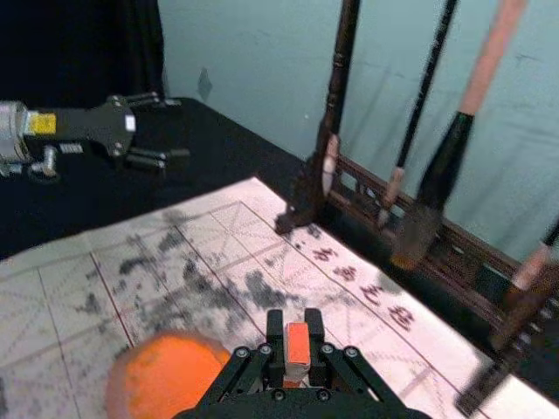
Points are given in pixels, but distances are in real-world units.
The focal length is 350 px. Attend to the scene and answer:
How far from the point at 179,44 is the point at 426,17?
2.042ft

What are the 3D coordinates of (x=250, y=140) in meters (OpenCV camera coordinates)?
(-0.051, -0.128, 0.642)

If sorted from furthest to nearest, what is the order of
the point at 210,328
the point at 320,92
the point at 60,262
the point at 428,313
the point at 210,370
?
the point at 320,92 → the point at 60,262 → the point at 428,313 → the point at 210,328 → the point at 210,370

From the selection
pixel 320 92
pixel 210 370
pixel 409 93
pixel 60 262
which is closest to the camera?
pixel 210 370

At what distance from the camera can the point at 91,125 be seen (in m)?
0.332

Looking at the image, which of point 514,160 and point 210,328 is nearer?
point 210,328

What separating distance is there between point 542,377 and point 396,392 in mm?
130

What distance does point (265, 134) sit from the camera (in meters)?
0.656

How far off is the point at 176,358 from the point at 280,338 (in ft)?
0.509

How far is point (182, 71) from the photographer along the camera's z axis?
0.838 meters

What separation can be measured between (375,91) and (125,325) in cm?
39.3

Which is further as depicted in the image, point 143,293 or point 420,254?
point 143,293

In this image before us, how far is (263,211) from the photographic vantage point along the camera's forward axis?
460mm

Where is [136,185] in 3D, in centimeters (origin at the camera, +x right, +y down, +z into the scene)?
(-20.2, -3.5, 49.3)

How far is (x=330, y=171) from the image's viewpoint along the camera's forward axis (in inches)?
14.61

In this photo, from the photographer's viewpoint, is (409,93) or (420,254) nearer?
(420,254)

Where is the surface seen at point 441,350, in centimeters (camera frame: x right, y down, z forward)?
(14.5, 12.4, 30.1)

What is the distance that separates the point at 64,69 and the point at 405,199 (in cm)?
87.7

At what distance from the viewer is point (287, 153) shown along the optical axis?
0.608 m

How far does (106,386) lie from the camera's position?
0.259m

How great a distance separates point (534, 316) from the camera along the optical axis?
0.759 ft

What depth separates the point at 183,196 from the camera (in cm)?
47.8

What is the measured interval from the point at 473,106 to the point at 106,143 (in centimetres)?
30.8
